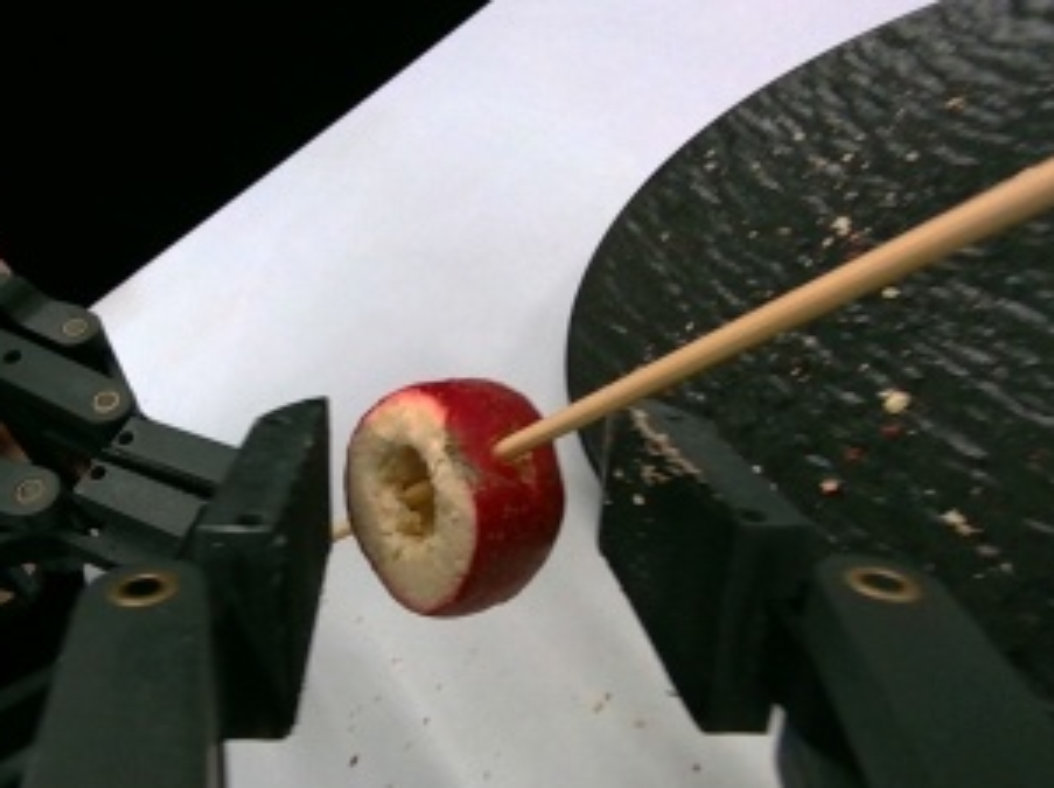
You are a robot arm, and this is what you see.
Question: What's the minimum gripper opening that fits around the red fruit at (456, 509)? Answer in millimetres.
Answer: 26

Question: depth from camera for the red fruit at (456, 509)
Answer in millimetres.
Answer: 86

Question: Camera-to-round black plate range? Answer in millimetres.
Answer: 134

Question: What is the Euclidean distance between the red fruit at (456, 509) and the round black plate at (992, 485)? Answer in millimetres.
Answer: 109

